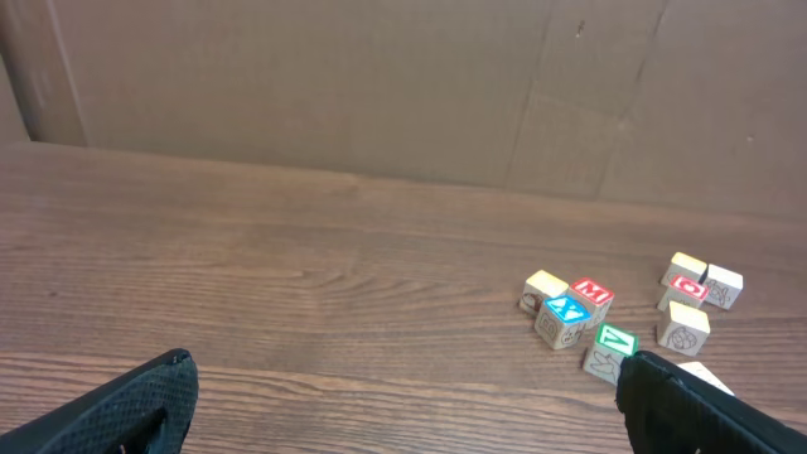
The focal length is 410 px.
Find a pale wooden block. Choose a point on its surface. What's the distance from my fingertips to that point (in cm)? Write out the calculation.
Where the fingertips would meet: pixel (400, 373), depth ≈ 9.5 cm
Pale wooden block: pixel (682, 332), depth ≈ 34.7 cm
Ahead = object depth − fingertip depth = 34.7 − 9.5 = 25.2 cm
Right of the fingertips ≈ 23.9 cm
Down from the fingertips ≈ 5.6 cm
Total distance = √(ahead² + right² + down²) = √(25.2² + 23.9² + 5.6²) = 35.2 cm
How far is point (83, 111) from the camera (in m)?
0.60
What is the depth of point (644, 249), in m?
0.51
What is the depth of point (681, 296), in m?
0.39
